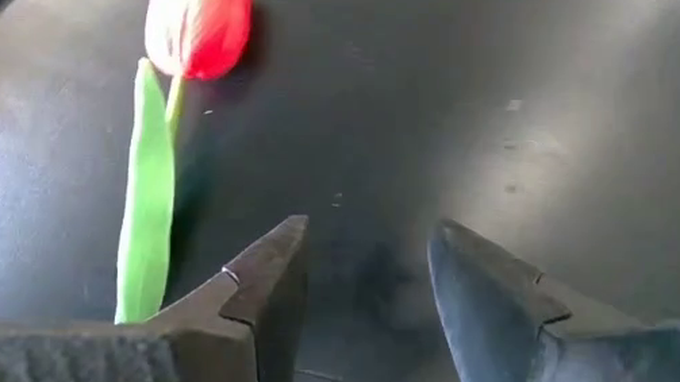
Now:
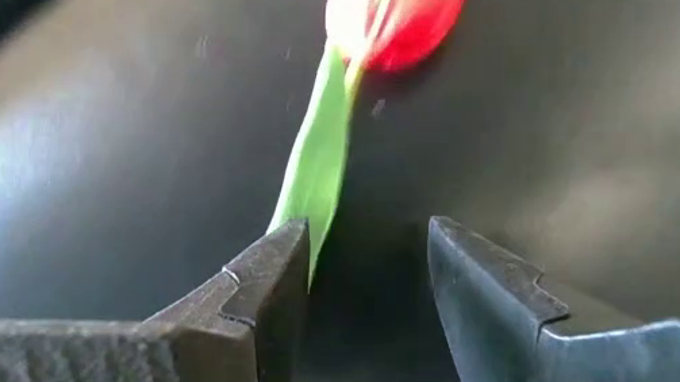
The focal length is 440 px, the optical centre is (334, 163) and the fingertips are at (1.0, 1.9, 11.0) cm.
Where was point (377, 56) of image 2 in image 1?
[187, 71]
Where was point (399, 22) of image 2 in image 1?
[192, 44]
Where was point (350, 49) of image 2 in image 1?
[167, 67]
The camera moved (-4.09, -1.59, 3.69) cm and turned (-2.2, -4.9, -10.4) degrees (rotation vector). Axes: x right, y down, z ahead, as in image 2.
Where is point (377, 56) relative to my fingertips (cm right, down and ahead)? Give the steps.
Match in image 1: (187, 71)
Lens distortion: small
Corrected for the turn = (187, 71) rotated by (2.2, 4.9, 10.4) degrees = (246, 34)
Parallax in x = 246 − 377 = -131 px
Pixels from centre = 246 − 334 = -88 px
Depth = (focal length × move right − pixels from centre × move ahead) / parallax = (440 × (-4.09) − (-88) × 3.69) / (-131) = (-1799.6 − (-324.72)) / (-131) = -1474.88 / (-131) = 11.3 cm
Right of the camera = (x − centre x) × depth / focal length = (377 − 334) × 11.3 / 440 = 1.1 cm
Down from the camera = (y − centre y) × depth / focal length = (56 − 163) × 11.3 / 440 = -2.7 cm
From the fingertips = (right, down, depth) − fingertips = (1.1, -2.7, 11.3) − (1.0, 1.9, 11.0) = (0.1, -4.6, 0.3) cm
Between the fingers? no
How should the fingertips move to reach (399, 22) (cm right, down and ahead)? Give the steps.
Match in image 1: (192, 44)
Lens distortion: small
Corrected for the turn = (192, 44) rotated by (2.2, 4.9, 10.4) degrees = (256, 8)
Parallax in x = 256 − 399 = -143 px
Pixels from centre = 256 − 334 = -78 px
Depth = (focal length × move right − pixels from centre × move ahead) / parallax = (440 × (-4.09) − (-78) × 3.69) / (-143) = (-1799.6 − (-287.82)) / (-143) = -1511.78 / (-143) = 10.6 cm
Right of the camera = (x − centre x) × depth / focal length = (399 − 334) × 10.6 / 440 = 1.6 cm
Down from the camera = (y − centre y) × depth / focal length = (22 − 163) × 10.6 / 440 = -3.4 cm
From the fingertips = (right, down, depth) − fingertips = (1.6, -3.4, 10.6) − (1.0, 1.9, 11.0) = (0.6, -5.3, -0.4) cm
Between the fingers? no
